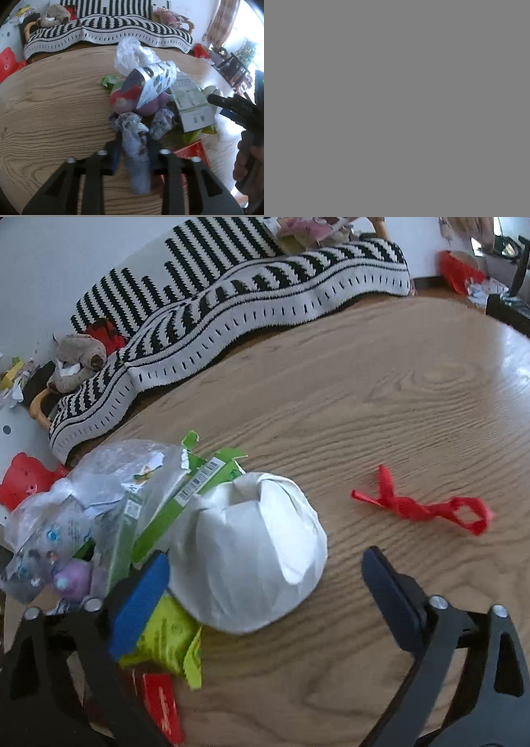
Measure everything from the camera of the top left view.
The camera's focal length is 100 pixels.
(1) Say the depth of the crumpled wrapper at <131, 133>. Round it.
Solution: Depth: 11 centimetres.
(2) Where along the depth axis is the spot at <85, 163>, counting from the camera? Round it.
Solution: Roughly 7 centimetres.
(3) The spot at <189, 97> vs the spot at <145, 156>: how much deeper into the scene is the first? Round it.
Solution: by 5 centimetres
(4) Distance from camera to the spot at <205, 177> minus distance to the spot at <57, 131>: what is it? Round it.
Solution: Depth difference is -9 centimetres.
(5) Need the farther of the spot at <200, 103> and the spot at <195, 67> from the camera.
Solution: Looks like the spot at <195, 67>.
